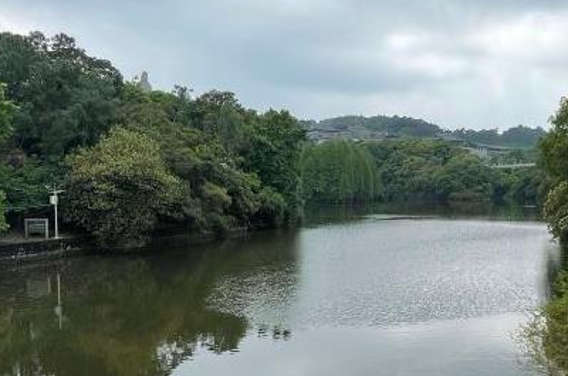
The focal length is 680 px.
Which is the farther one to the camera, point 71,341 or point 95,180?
point 95,180

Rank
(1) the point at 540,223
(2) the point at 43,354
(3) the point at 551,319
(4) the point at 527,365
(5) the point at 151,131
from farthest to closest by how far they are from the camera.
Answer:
(1) the point at 540,223 > (5) the point at 151,131 > (2) the point at 43,354 > (4) the point at 527,365 > (3) the point at 551,319

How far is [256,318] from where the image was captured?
62.6 feet

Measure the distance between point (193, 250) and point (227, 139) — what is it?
15545 mm

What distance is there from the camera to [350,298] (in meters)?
21.4

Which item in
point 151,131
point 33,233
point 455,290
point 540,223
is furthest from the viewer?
point 540,223

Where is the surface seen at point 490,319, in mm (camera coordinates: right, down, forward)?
(5423, 3470, 17659)

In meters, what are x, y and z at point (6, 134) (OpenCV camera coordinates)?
(-12.85, -2.54, 32.80)

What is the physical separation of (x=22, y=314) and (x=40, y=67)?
21.3 metres

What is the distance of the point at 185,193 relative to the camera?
39051mm

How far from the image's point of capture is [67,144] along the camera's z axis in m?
38.8

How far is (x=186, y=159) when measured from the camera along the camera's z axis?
4071cm

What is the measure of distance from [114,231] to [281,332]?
2015 centimetres

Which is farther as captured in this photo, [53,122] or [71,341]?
[53,122]

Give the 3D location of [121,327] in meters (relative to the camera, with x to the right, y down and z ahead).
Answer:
(-4.32, 3.71, 18.83)

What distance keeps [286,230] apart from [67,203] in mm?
17779

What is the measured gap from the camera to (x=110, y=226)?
35.3 m

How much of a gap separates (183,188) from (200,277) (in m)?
12.8

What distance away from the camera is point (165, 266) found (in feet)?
100

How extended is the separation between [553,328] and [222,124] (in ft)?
135

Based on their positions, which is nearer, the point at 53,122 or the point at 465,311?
the point at 465,311

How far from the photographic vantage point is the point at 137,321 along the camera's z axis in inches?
766

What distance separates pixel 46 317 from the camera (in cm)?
2028
